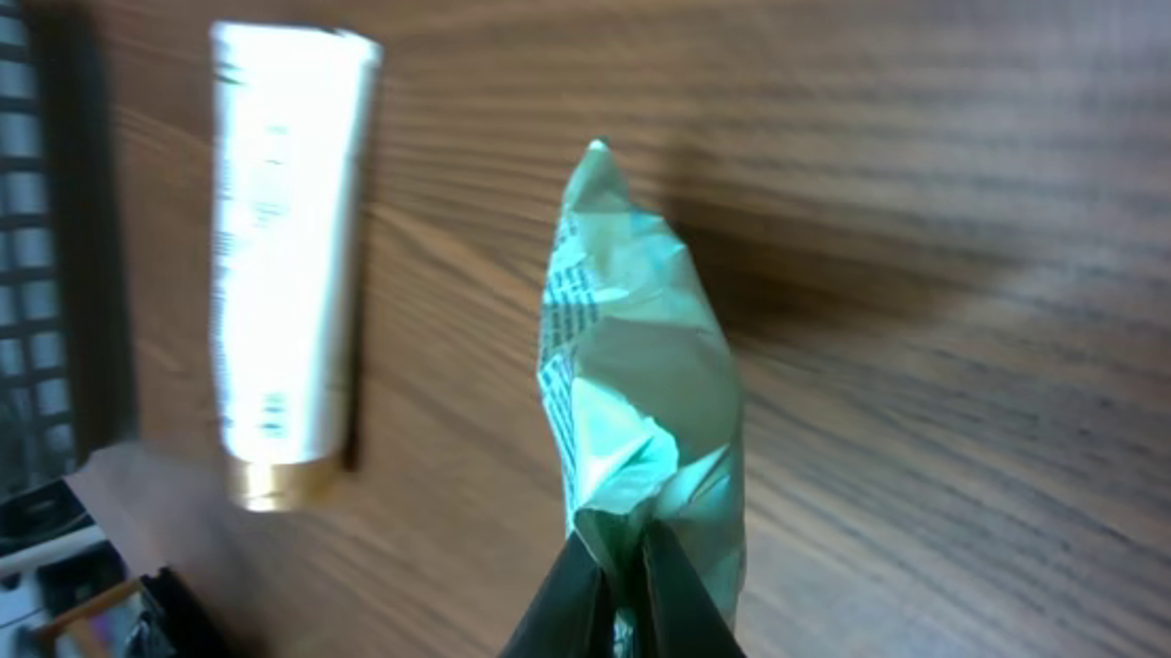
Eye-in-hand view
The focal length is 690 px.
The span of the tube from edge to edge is 6 cm.
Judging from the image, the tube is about 21 cm long.
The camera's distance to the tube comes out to 28 cm.
